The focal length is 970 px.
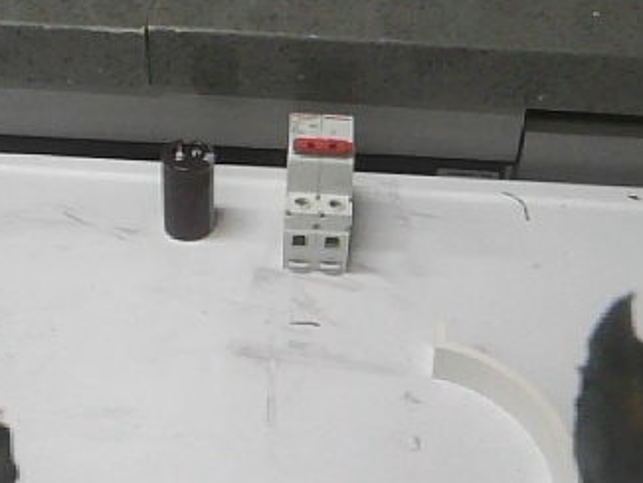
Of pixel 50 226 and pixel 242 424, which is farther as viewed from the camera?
pixel 50 226

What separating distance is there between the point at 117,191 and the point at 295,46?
14.0 centimetres

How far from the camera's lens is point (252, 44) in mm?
553

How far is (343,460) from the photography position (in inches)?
17.65

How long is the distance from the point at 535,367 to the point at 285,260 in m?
0.140

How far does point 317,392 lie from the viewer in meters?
0.476

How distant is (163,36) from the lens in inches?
21.65

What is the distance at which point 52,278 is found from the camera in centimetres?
52.5

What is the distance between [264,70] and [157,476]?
242 mm

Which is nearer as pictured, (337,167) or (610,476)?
(610,476)

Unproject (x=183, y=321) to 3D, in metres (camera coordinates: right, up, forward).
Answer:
(-0.072, -0.041, 0.507)

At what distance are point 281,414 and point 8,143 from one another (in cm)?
27.2

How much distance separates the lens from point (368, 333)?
508mm

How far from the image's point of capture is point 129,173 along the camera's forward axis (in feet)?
1.966

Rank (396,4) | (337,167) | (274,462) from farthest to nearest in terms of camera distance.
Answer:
(396,4) → (337,167) → (274,462)

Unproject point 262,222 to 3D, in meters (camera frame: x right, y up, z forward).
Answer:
(-0.035, 0.011, 0.570)

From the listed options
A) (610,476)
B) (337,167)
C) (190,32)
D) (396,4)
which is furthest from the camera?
(396,4)

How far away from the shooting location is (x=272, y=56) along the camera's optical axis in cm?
55.7

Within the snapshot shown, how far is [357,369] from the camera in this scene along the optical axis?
1.608 feet

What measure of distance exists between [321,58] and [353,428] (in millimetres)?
214

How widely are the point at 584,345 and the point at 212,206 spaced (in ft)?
0.697

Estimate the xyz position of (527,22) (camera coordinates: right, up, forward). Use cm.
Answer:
(12.2, 13.0, 57.6)

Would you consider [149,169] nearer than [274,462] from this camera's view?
No
